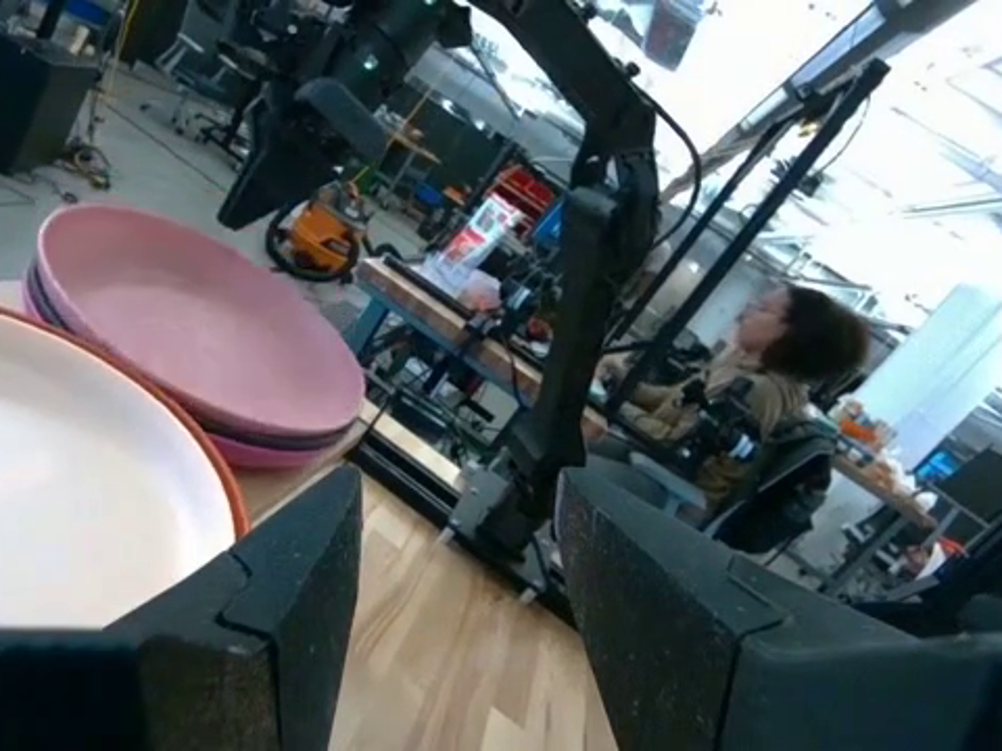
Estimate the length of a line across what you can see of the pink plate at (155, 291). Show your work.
Physical span ~ 19.5 cm
Opposite edges: (48, 218), (352, 420)
Apparent span = sqrt((352 - 48)**2 + (420 - 218)**2) = 365 px
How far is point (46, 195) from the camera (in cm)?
325.8
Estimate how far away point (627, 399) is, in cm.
190.0
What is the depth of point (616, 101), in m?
0.51
